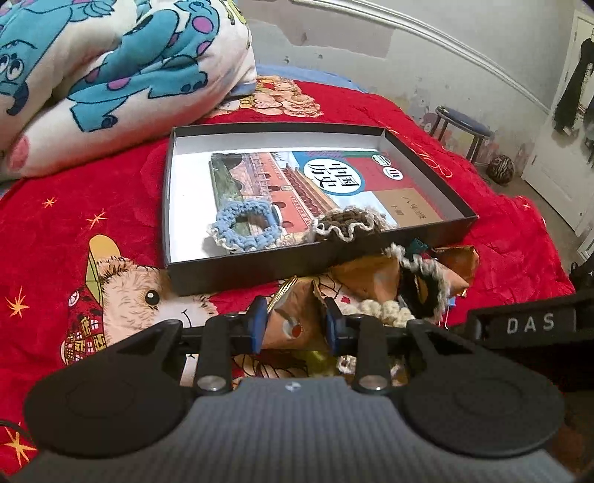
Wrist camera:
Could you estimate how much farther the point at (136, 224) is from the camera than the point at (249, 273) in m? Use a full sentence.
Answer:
The range offset of the point at (136, 224) beyond the point at (249, 273) is 0.037 meters.
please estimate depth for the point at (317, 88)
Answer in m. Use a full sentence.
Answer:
The camera is separated from the point at (317, 88) by 0.637 meters.
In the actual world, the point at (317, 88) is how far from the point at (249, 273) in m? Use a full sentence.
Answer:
The real-world distance between the point at (317, 88) and the point at (249, 273) is approximately 0.603 meters.
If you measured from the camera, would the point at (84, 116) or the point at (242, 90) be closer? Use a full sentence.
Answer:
In the comparison between the point at (84, 116) and the point at (242, 90), the closer to the camera is the point at (84, 116).
